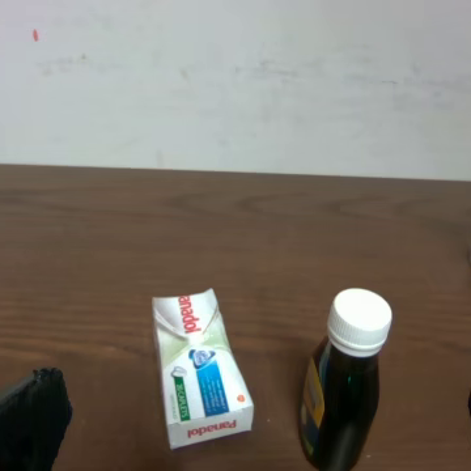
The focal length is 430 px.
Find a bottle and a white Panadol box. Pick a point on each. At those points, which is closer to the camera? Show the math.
Bottle: pixel (339, 403), depth ≈ 22.1 cm
White Panadol box: pixel (208, 406), depth ≈ 24.7 cm
Depths: 22.1 < 24.7
Closer to the camera: bottle
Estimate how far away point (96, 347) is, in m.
0.320
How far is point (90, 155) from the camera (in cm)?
58.8
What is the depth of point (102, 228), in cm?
46.6
